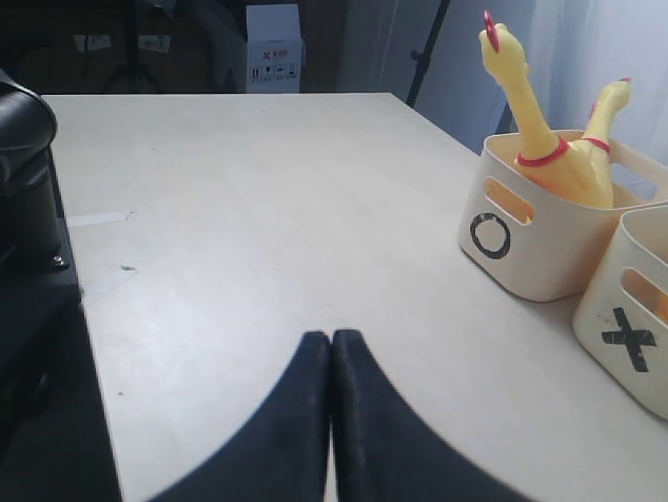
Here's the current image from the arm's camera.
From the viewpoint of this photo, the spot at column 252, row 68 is 69.1 inches away.
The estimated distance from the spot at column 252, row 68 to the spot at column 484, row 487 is 72.4 inches.
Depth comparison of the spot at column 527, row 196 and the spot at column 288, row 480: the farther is the spot at column 527, row 196.
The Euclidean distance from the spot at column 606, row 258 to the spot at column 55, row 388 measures 20.9 inches.
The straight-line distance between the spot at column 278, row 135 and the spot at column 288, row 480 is 33.6 inches.
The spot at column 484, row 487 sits 2.5 inches from the camera.
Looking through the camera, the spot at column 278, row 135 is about 34.7 inches away.
